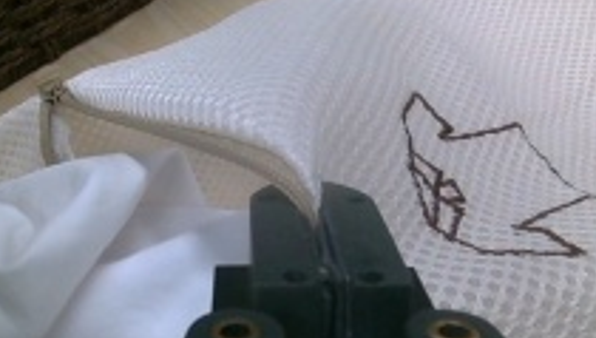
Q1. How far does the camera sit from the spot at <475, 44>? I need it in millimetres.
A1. about 252 mm

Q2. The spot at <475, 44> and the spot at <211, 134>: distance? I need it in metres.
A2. about 0.153 m

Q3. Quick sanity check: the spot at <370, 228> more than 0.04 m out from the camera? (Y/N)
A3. Y

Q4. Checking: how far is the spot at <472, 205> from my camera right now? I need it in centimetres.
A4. about 20.3 cm

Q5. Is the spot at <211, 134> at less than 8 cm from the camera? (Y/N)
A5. N

